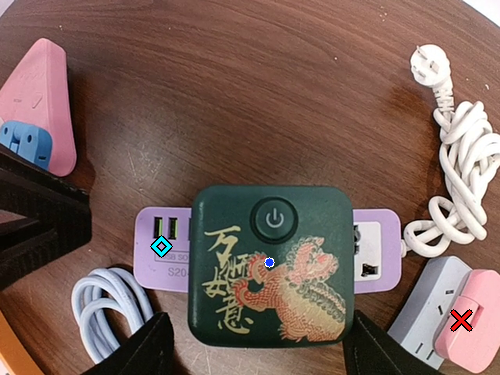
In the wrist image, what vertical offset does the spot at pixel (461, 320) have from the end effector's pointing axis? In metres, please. down by 0.035 m
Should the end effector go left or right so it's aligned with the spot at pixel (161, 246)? left
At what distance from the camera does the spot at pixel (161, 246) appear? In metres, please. 0.143 m
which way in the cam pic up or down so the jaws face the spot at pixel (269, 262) up
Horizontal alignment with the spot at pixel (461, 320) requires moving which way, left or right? right
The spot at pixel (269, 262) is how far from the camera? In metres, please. 0.081 m
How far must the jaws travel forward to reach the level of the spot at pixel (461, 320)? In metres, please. 0.009 m
